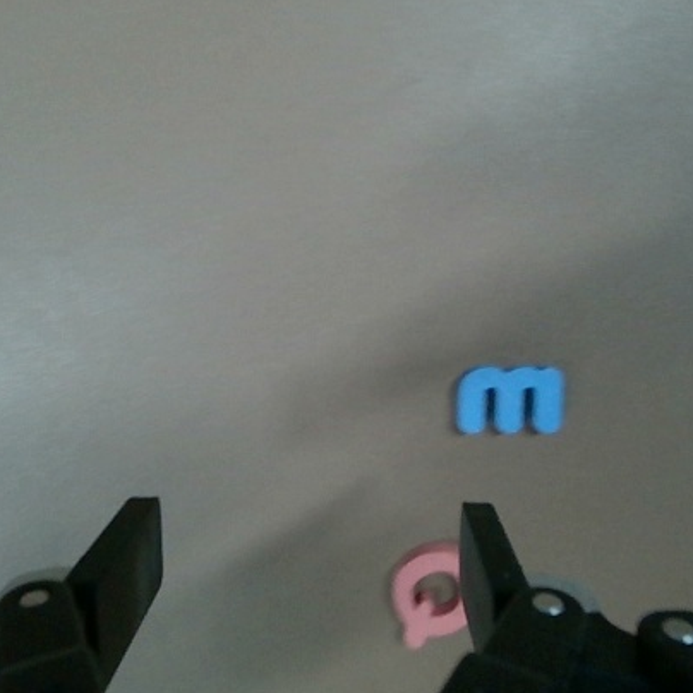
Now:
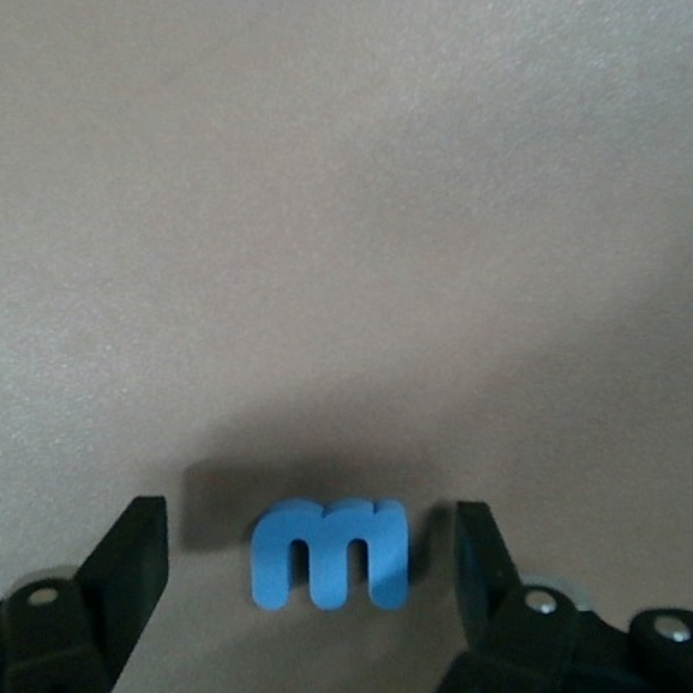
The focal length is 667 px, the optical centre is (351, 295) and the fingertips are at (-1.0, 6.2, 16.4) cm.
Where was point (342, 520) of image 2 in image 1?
[520, 375]
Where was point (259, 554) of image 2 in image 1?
[466, 398]
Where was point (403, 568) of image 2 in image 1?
[558, 406]
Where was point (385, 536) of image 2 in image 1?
[548, 385]
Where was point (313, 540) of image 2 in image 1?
[500, 388]
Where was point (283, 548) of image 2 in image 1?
[480, 394]
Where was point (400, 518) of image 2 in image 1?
[555, 374]
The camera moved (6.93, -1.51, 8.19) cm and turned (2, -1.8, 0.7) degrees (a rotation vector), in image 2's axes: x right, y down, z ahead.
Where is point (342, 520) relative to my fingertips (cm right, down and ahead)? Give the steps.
In image 1: (520, 375)
Lens distortion: small
Corrected for the turn = (520, 375) rotated by (-2, 1.8, -0.7) degrees = (544, 397)
Shift in x = 544 - 342 = 202 px
Pixels from centre = 544 - 351 = 193 px
Depth = (focal length * move right - pixels from centre * move ahead) / shift = (667 * 6.93 - 193 * 8.19) / 202 = (4622.31 - 1580.67) / 202 = 3041.64 / 202 = 15.1 cm
Right of the camera = (x - centre x) * depth / focal length = (342 - 351) * 15.1 / 667 = -0.2 cm
Down from the camera = (y - centre y) * depth / focal length = (520 - 295) * 15.1 / 667 = 5.1 cm
Offset = (right, down, depth) - fingertips = (-0.2, 5.1, 15.1) - (-1.0, 6.2, 16.4) = (0.8, -1.1, -1.3) cm
Between the fingers? maybe
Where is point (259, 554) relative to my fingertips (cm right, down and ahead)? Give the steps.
In image 1: (466, 398)
Lens distortion: small
Corrected for the turn = (466, 398) rotated by (-2, 1.8, -0.7) degrees = (490, 421)
Shift in x = 490 - 259 = 231 px
Pixels from centre = 490 - 351 = 139 px
Depth = (focal length * move right - pixels from centre * move ahead) / shift = (667 * 6.93 - 139 * 8.19) / 231 = (4622.31 - 1138.41) / 231 = 3483.9 / 231 = 15.1 cm
Right of the camera = (x - centre x) * depth / focal length = (259 - 351) * 15.1 / 667 = -2.1 cm
Down from the camera = (y - centre y) * depth / focal length = (554 - 295) * 15.1 / 667 = 5.9 cm
Offset = (right, down, depth) - fingertips = (-2.1, 5.9, 15.1) - (-1.0, 6.2, 16.4) = (-1.1, -0.3, -1.3) cm
Between the fingers? yes
